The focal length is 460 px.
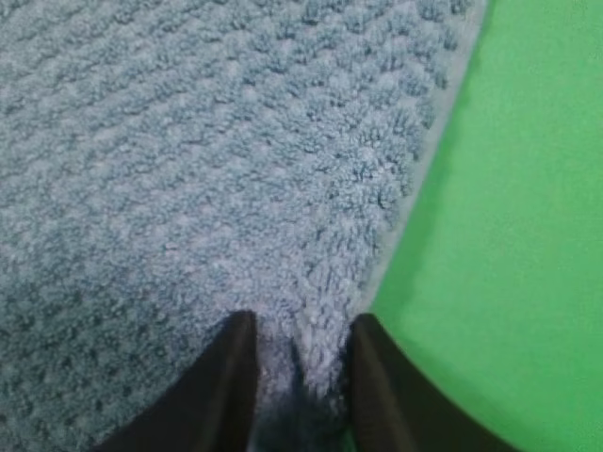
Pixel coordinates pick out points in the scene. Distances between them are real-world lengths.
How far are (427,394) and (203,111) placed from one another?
88mm

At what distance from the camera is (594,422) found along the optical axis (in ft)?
0.419

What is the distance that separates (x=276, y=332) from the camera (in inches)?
4.79

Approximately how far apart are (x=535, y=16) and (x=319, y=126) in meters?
0.062

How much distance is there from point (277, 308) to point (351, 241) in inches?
1.04

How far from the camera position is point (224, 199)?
0.127 metres

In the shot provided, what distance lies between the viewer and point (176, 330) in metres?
0.125

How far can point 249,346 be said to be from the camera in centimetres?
10.5

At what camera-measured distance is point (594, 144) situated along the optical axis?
12.3 centimetres

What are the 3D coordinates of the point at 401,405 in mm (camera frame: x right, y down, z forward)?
(17, 32, 79)

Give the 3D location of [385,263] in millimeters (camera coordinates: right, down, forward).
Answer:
(23, 13, 125)

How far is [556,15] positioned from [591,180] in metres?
0.044

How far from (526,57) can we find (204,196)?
0.092m

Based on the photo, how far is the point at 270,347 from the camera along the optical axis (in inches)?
4.78

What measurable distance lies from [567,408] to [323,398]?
0.068 m

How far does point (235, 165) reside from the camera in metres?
0.126

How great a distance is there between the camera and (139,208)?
0.418 ft

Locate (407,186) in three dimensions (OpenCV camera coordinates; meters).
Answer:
(0.028, -0.007, 0.124)
